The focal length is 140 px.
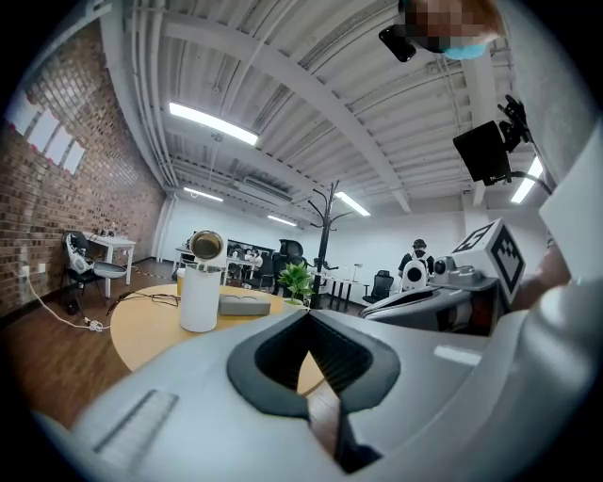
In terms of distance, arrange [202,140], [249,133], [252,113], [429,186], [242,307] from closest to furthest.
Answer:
[242,307] < [249,133] < [252,113] < [202,140] < [429,186]

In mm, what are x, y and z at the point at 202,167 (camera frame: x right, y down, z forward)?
(-2713, -1925, 3150)

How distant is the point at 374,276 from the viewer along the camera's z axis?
3541 mm

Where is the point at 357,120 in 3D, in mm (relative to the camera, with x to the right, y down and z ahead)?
(763, -1632, 1555)

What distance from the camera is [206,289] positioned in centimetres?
41.6

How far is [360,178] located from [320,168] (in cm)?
92.3

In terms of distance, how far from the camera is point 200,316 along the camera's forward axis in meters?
0.388

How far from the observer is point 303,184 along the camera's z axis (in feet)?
10.439

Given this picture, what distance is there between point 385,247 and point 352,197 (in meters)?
1.649

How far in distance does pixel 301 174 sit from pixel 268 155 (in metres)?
0.886

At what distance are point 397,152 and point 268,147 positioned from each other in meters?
2.322

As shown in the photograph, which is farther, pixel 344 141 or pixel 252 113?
pixel 344 141

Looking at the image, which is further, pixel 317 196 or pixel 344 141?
pixel 317 196

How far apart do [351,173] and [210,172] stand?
3256mm

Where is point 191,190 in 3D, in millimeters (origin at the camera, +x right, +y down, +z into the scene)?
(-3300, -1416, 3506)

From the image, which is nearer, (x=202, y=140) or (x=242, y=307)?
(x=242, y=307)

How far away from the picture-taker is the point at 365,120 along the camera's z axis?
1.543 metres

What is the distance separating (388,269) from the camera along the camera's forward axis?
10.878 ft

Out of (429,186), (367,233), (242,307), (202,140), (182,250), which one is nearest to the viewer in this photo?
(242,307)

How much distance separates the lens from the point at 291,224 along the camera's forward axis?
17.836ft

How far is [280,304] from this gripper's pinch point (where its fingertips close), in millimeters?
943

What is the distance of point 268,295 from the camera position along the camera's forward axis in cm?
110.4

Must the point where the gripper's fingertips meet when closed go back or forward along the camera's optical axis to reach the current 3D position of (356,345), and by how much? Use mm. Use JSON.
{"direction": "back", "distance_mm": 52}

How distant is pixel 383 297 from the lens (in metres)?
3.034

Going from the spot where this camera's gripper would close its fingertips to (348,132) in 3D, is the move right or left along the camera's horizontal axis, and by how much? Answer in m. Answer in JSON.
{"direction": "right", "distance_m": 0.591}

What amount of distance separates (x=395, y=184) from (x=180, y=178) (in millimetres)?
6354

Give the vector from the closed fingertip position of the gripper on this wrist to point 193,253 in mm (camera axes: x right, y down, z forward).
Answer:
(-440, 10, 374)
